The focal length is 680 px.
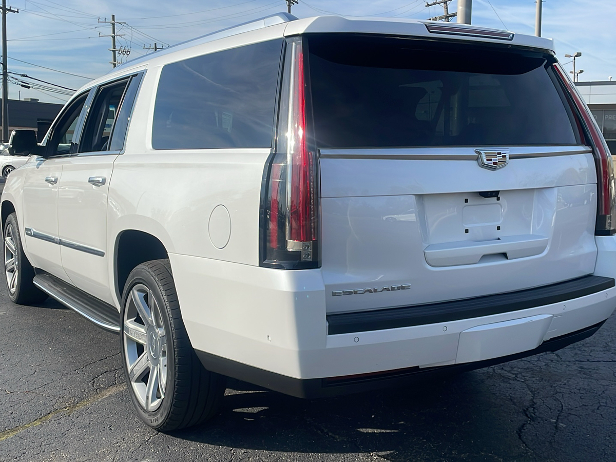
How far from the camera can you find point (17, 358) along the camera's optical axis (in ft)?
15.6

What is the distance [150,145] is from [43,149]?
204 centimetres

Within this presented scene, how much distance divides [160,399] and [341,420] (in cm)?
98

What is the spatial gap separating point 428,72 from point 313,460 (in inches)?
75.2

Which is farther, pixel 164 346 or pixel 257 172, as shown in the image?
pixel 164 346

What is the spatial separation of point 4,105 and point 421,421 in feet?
146

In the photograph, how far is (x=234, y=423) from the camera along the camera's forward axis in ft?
11.9

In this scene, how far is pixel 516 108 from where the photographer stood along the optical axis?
3.40 metres

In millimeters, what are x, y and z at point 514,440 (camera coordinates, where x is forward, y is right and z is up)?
(3433, 1044, -1059)

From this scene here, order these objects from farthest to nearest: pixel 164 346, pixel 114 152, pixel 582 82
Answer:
pixel 582 82 → pixel 114 152 → pixel 164 346

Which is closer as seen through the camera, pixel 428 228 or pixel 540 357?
pixel 428 228

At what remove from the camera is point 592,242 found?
356 centimetres

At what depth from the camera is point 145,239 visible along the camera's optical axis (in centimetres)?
381

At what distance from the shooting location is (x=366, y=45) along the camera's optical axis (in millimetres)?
2995

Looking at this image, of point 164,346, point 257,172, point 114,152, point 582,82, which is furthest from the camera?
point 582,82

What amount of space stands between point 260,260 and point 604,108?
41656mm

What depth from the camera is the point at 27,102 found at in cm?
6719

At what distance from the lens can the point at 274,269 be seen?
269 centimetres

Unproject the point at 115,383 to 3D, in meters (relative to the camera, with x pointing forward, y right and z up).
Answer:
(4.26, -1.21, -0.96)

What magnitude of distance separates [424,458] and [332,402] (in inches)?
32.9

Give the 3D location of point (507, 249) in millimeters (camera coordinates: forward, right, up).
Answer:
(3126, 917, -84)

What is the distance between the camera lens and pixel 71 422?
365cm

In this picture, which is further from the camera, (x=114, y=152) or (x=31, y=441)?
(x=114, y=152)
